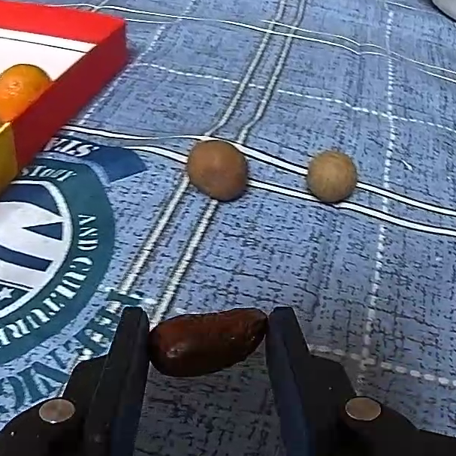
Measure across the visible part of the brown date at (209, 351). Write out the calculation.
Real size ≈ 1.5 cm
Edge pixels: (205, 314), (212, 372)
Size in pixels = sqrt((212 - 205)^2 + (372 - 314)^2) = 58 px
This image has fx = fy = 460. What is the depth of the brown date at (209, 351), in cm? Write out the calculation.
Distance from the camera = focal length * real size / size in pixels = 460 * 1.5 / 58 = 11.9 cm
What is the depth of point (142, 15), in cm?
32.3
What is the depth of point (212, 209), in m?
0.190
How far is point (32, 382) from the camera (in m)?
0.134
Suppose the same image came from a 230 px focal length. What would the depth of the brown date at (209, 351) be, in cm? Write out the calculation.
Distance from the camera = focal length * real size / size in pixels = 230 * 1.5 / 58 = 5.9 cm
